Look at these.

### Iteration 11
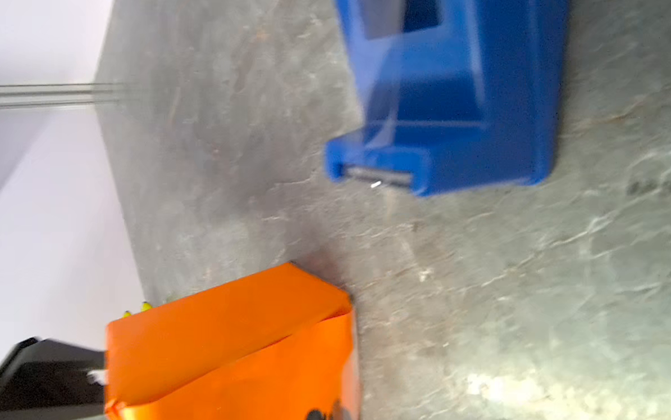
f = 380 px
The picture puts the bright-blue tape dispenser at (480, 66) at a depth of 0.105 meters.

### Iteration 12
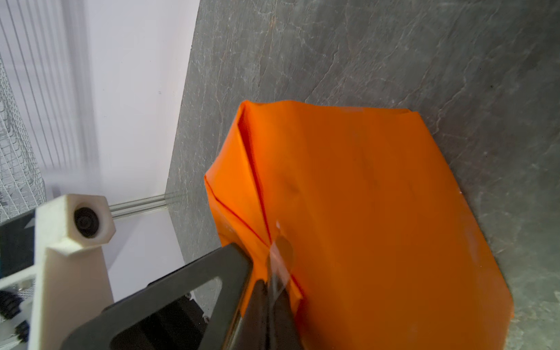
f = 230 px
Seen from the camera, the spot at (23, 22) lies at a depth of 0.312 meters.
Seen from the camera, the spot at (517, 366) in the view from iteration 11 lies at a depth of 0.167 meters.
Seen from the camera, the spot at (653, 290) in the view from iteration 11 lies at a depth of 0.126 meters.
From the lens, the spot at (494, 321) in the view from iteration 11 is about 0.171 meters away.
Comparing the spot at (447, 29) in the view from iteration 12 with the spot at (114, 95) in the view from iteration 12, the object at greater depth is the spot at (114, 95) in the view from iteration 12.
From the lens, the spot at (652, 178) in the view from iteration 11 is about 0.120 meters away.
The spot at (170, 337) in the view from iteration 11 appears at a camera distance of 0.205 meters.
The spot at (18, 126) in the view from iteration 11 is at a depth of 0.713 meters.
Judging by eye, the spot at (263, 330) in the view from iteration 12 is 0.068 meters from the camera.
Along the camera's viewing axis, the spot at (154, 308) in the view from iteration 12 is 0.102 meters out.
